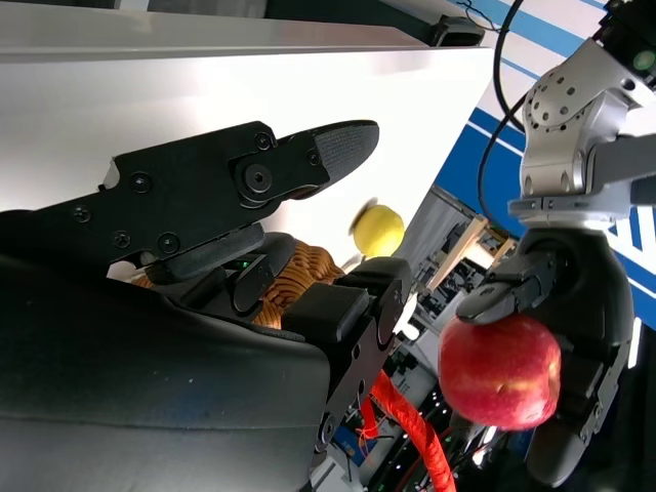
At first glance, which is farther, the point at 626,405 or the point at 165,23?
the point at 626,405

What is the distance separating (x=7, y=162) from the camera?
0.491ft

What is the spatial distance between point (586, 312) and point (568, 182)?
0.090m

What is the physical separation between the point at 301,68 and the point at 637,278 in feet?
3.765

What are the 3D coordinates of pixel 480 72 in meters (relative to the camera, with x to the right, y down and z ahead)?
(0.217, -0.257, 0.583)

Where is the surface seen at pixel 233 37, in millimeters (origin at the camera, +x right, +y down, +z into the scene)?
(-55, -120, 227)

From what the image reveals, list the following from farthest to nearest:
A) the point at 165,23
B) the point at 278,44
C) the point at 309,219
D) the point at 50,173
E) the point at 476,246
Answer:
1. the point at 476,246
2. the point at 309,219
3. the point at 278,44
4. the point at 165,23
5. the point at 50,173

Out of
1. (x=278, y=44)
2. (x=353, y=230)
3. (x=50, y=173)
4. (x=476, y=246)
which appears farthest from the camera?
(x=476, y=246)

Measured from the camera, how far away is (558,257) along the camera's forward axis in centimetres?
28.5

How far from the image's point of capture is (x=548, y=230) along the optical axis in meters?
0.298

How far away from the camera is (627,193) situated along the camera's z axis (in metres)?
0.272

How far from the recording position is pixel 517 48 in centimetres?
89.2

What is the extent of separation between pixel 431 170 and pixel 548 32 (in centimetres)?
42.7

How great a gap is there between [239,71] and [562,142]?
222mm

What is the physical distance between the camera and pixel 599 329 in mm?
261

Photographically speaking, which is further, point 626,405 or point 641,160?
point 626,405

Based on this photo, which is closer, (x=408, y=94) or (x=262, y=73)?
(x=262, y=73)

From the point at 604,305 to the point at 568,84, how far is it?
0.155 metres

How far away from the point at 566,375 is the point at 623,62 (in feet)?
0.686

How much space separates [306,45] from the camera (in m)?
0.267

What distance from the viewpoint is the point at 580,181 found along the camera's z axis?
27.3 cm

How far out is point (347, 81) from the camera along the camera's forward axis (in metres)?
0.311

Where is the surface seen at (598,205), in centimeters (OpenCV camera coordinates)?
(18.0, -2.9, 27.0)
